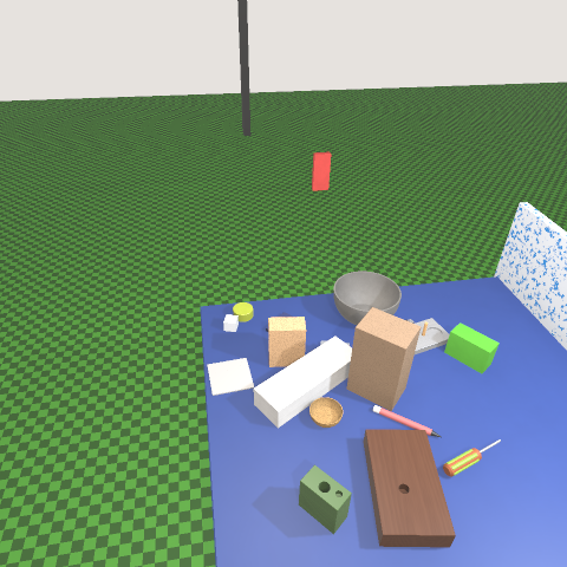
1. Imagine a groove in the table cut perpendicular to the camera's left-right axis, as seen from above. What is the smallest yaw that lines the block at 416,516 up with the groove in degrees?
about 0°
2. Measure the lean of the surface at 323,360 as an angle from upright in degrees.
about 90°
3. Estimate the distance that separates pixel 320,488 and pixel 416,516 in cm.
about 14 cm
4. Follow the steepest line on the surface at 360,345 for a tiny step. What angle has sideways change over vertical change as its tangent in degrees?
about 0°
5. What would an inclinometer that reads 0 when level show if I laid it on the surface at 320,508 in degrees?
about 90°
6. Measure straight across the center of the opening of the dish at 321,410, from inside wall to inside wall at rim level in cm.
about 6 cm
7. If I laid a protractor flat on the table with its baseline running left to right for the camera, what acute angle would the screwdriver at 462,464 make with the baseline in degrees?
about 28°
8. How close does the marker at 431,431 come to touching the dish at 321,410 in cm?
about 6 cm
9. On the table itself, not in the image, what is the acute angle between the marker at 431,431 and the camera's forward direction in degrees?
about 61°
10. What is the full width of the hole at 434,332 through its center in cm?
about 3 cm
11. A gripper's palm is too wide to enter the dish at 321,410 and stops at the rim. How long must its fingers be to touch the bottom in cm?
about 2 cm
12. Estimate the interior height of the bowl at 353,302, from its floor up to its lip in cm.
about 7 cm
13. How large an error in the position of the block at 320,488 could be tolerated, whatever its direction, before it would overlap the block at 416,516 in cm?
about 4 cm
